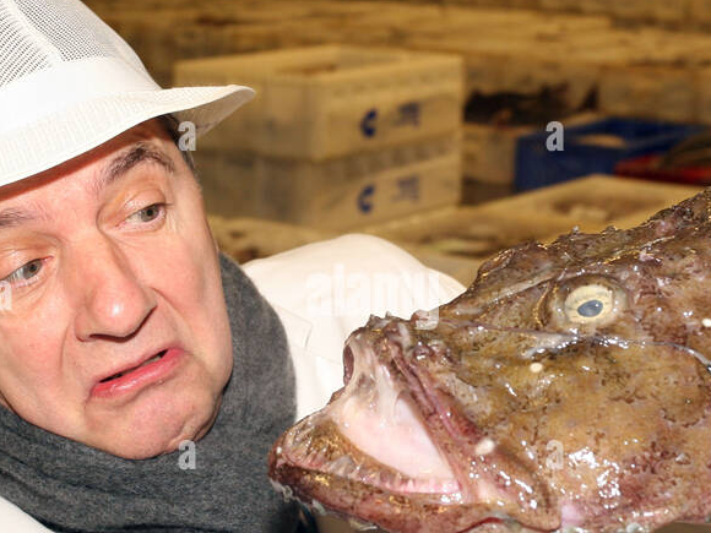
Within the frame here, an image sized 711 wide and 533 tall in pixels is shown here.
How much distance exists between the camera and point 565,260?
1384 mm

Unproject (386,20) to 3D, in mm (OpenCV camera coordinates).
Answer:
(247, -1935, 12060)

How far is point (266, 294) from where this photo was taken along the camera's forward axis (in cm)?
258

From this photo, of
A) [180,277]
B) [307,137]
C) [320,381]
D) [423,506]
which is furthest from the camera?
[307,137]

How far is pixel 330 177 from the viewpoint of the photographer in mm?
6747

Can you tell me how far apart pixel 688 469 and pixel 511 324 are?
0.64ft

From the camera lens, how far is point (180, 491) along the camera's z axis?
195 cm

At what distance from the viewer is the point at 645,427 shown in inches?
48.1

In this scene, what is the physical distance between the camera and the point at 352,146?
22.5 ft

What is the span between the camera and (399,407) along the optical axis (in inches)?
47.9

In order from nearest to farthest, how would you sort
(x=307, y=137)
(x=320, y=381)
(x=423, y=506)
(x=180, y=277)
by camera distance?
1. (x=423, y=506)
2. (x=180, y=277)
3. (x=320, y=381)
4. (x=307, y=137)

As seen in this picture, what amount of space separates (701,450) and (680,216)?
0.26m

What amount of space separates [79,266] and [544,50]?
354 inches

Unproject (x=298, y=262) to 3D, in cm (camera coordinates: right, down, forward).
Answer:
(-10, -1, 262)

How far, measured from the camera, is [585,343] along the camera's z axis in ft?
4.16

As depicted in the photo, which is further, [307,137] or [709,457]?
[307,137]

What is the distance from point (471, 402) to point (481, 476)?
6 centimetres

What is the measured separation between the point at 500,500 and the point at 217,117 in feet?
3.61

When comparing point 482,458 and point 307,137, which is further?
point 307,137

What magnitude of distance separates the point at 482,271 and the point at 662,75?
8.56 metres

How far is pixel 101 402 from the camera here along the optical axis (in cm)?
184

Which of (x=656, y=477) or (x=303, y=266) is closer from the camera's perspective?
(x=656, y=477)

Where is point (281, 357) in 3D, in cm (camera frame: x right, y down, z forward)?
(-11, 13, 218)
